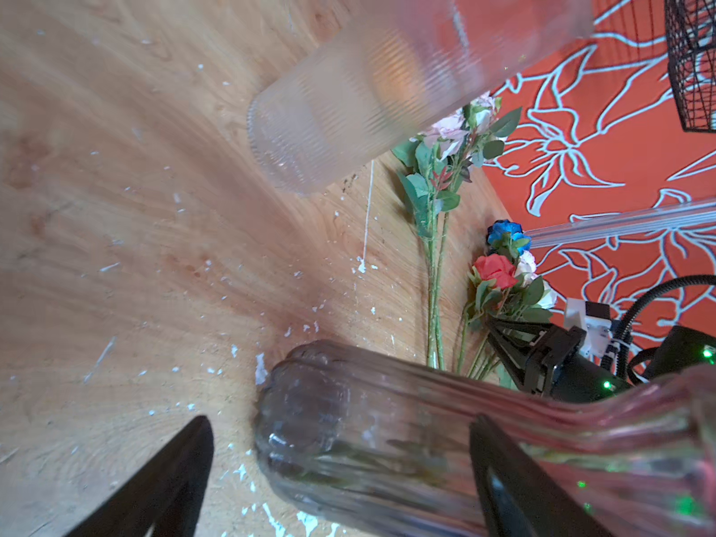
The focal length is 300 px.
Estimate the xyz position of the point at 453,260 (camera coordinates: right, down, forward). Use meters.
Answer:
(0.146, -0.013, 0.479)

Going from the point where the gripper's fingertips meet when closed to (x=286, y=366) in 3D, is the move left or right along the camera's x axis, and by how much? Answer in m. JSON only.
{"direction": "left", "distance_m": 0.042}

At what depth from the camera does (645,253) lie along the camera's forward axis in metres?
0.695

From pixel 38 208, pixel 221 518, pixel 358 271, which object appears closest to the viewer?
pixel 38 208

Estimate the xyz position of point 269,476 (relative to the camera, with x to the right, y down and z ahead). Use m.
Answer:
(-0.056, 0.121, 0.188)

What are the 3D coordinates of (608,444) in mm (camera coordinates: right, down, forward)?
(82, 54, 106)

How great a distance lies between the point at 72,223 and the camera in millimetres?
142

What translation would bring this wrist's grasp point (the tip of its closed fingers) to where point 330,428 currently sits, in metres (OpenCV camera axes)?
(-0.009, 0.034, 0.073)

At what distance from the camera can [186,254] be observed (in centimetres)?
18.2

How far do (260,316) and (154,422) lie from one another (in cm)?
8.3

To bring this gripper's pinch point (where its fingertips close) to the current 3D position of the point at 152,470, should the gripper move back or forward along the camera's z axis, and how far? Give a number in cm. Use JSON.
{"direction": "back", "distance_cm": 2.8}

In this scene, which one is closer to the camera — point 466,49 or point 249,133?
point 466,49

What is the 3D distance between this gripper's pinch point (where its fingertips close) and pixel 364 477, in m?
0.072

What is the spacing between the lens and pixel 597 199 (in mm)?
704

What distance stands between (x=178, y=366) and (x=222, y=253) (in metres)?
0.071

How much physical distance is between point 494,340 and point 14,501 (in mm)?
460

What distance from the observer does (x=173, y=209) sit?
17.8 cm

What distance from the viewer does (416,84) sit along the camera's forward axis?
166 mm

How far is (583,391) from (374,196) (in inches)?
11.66

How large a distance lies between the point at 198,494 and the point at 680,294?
872 millimetres

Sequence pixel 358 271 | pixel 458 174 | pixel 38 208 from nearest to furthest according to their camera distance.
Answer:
pixel 38 208 < pixel 358 271 < pixel 458 174

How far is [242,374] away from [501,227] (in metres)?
0.533

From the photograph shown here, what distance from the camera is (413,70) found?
0.531ft

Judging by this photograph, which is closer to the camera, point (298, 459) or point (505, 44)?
point (505, 44)

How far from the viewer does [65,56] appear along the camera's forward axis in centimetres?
14.5

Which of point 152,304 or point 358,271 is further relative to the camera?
point 358,271

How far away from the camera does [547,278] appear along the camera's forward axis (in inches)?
31.36
